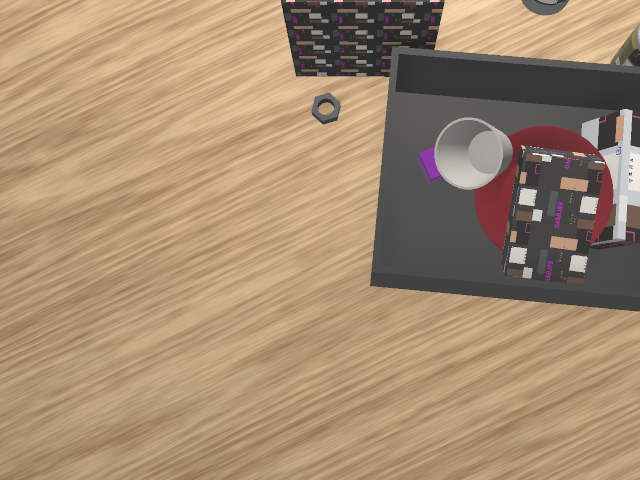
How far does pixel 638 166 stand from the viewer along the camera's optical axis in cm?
135.7

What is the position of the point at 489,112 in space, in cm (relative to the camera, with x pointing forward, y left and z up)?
(147.2, -24.9, 18.7)

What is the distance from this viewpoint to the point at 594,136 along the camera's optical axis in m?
1.41

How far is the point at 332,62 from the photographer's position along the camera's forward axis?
4.685ft

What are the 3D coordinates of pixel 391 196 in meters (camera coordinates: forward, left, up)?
(1.458, -0.104, 0.063)

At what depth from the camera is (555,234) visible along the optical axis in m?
1.28

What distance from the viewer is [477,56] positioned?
1.31m

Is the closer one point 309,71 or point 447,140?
point 447,140

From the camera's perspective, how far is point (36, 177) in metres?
1.49

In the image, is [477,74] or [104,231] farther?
[104,231]

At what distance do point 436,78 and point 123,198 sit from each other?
1.599 feet

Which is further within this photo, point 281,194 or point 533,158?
point 281,194

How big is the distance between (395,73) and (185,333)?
1.562 feet

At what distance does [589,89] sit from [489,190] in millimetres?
200

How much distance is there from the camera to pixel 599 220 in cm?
135.8

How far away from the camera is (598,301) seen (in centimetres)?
134.8

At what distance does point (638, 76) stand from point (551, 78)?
0.11 metres

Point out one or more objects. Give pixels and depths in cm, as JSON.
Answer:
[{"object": "box", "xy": [552, 215], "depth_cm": 127.5}, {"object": "nut", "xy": [322, 100], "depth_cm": 147.2}]
